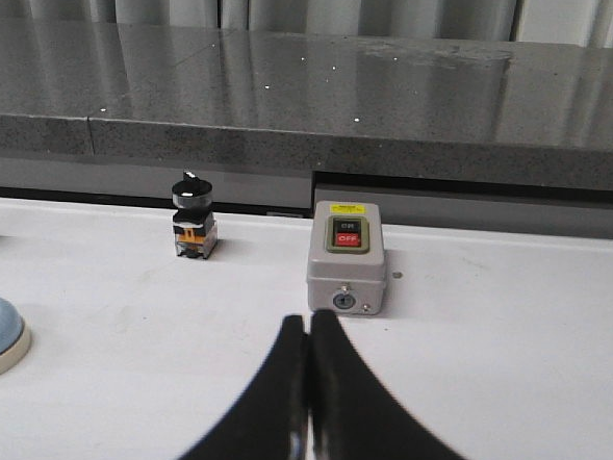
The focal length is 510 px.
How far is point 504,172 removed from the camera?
17.76 inches

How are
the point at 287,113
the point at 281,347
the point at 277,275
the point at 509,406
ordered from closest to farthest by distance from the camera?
the point at 281,347, the point at 509,406, the point at 277,275, the point at 287,113

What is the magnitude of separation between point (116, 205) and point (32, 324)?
0.673 ft

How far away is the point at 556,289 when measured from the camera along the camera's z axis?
40.9 cm

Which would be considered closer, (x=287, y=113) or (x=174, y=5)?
(x=287, y=113)

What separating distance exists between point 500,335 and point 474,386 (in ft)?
0.186

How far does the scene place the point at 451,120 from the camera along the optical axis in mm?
505

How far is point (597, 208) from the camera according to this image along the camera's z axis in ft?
1.537

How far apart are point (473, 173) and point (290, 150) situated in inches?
6.59

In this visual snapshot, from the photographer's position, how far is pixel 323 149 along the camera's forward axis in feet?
1.545

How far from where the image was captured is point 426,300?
39.6 cm

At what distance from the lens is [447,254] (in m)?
0.456

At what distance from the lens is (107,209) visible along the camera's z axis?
53.3cm

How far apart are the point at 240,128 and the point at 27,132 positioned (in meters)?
0.226

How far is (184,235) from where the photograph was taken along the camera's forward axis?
0.437 meters

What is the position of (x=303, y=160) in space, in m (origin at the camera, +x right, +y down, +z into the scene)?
(-0.003, -0.066, 0.480)

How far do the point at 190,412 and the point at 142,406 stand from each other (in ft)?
0.098

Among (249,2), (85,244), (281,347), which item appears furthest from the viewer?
(249,2)

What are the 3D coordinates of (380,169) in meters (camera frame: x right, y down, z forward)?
(0.069, -0.057, 0.470)

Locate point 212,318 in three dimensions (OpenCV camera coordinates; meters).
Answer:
(-0.069, 0.065, 0.378)

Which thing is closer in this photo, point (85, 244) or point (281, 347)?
point (281, 347)

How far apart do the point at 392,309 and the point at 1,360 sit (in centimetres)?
26.5

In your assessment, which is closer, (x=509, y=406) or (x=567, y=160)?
(x=509, y=406)
